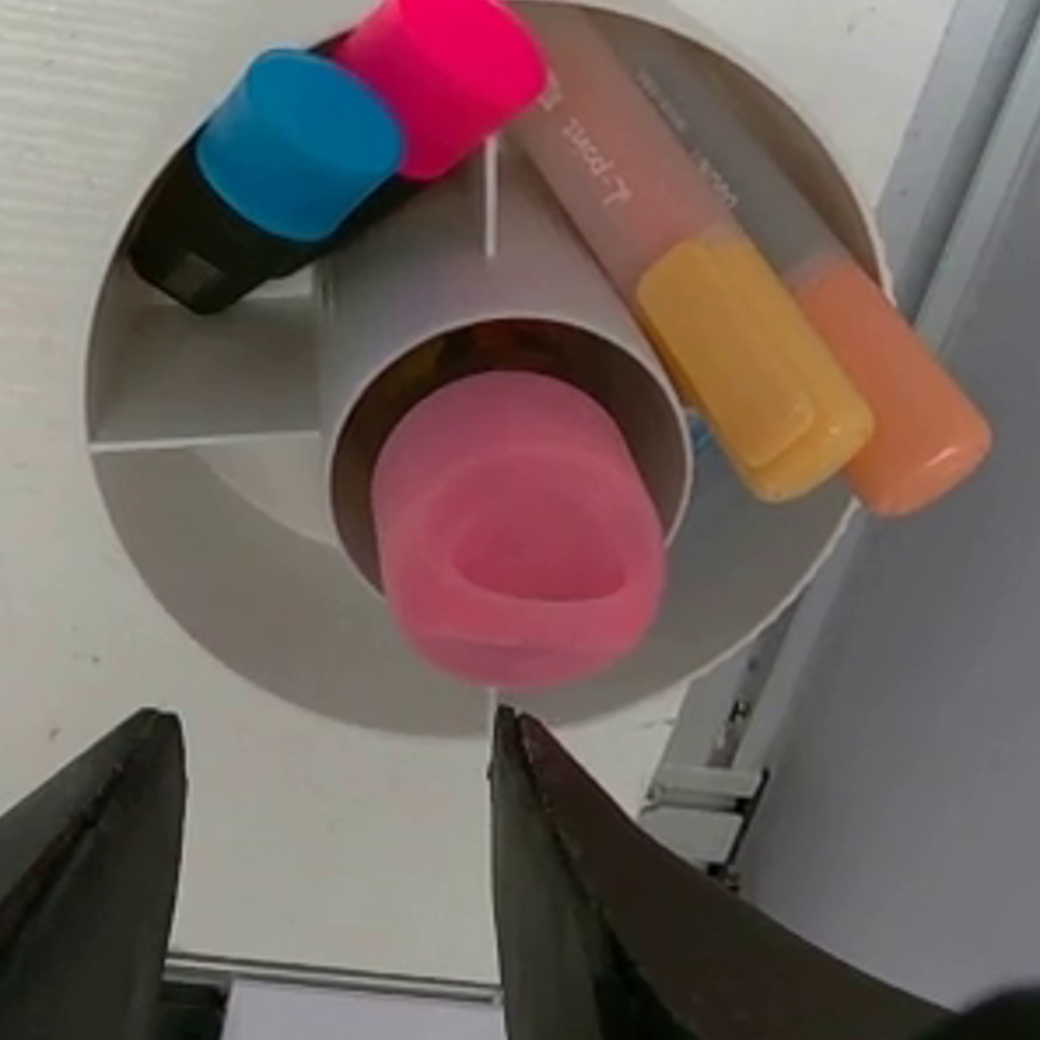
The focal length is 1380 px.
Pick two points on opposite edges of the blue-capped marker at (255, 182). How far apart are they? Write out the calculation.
Actual size ≈ 2.7 cm
Edge pixels: (198, 135), (328, 241)
Apparent size = sqrt((328 - 198)^2 + (241 - 135)^2) = 168 px
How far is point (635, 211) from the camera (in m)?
0.24
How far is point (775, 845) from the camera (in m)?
0.47
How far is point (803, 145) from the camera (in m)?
0.23
